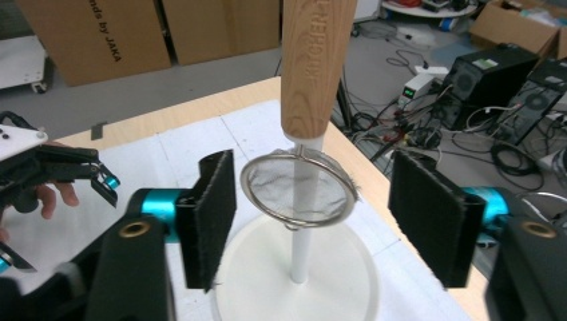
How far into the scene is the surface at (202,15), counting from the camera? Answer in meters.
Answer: The camera is 1.746 m from the surface at (202,15).
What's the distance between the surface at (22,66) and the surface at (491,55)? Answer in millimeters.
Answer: Around 2617 mm, point to point.
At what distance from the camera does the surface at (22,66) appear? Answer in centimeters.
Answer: Estimated at 176.0 cm.
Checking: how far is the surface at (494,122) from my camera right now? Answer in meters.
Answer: About 1.488 m.
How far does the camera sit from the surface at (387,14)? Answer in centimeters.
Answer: The camera is 244.1 cm from the surface at (387,14).
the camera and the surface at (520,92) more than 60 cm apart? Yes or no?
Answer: yes
